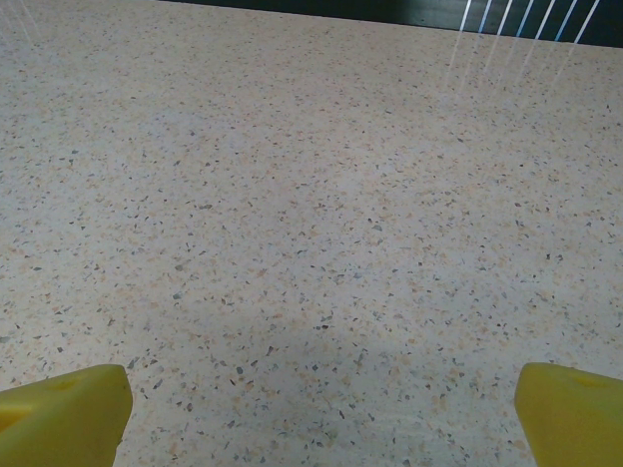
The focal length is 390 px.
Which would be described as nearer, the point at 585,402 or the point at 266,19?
the point at 585,402

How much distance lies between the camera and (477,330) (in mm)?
184

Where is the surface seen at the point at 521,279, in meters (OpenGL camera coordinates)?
(0.111, -0.025, -0.203)

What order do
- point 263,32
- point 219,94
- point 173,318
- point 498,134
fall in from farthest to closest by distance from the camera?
point 263,32 → point 219,94 → point 498,134 → point 173,318

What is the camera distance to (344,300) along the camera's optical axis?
194mm

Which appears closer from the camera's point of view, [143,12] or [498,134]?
[498,134]

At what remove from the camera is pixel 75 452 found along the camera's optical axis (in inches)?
2.97

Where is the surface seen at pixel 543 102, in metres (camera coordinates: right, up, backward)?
(0.187, 0.106, -0.312)

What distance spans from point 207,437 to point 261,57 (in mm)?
310

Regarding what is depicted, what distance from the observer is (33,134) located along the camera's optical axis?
276mm

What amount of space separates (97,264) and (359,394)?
149mm

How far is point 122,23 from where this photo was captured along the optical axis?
0.39 m

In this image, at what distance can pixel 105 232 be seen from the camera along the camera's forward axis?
8.65 inches

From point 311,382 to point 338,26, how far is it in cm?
35.6

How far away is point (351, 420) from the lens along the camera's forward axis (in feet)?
0.52

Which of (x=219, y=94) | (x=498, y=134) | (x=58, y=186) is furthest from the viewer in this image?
(x=219, y=94)

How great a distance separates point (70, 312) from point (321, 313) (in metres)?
0.12

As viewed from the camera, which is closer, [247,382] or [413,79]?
[247,382]

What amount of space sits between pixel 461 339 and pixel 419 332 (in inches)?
0.77

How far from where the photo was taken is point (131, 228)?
22.2 cm

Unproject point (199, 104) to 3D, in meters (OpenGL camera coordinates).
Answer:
(-0.086, 0.099, -0.302)

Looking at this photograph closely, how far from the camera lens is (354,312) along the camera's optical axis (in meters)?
0.19

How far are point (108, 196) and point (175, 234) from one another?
0.06 meters
